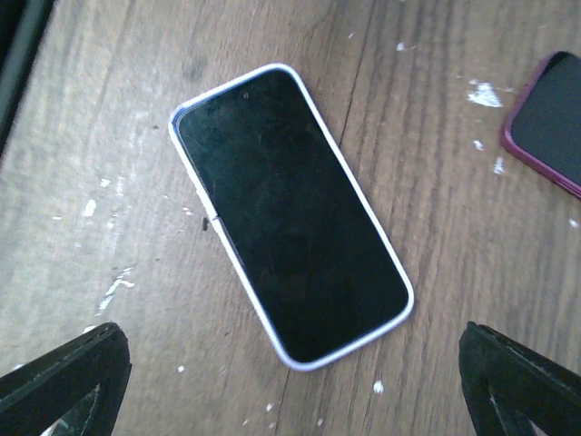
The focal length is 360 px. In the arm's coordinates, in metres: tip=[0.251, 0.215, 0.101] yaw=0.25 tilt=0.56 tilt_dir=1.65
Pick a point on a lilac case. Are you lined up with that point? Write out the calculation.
Lilac case: pixel (511, 145)
Where the gripper would land: (276, 305)
Gap right in the image ~ 0.133 m
Gap up in the image ~ 0.087 m
Image right, in the arm's axes = (cos(yaw), sin(yaw)) = (cos(0.25), sin(0.25)) = (0.969, 0.247)
Image up, in the arm's axes = (-sin(yaw), cos(yaw)) = (-0.247, 0.969)
Move = gap right * image right + gap up * image up = 0.133 * (0.969, 0.247) + 0.087 * (-0.247, 0.969) = (0.107, 0.117) m
New position = tip + move = (0.251, 0.215) + (0.107, 0.117) = (0.358, 0.332) m
Length of the move = sqrt(0.107**2 + 0.117**2) = 0.159 m
Lined up (within 0.02 m)? 0.159 >= 0.02, so no
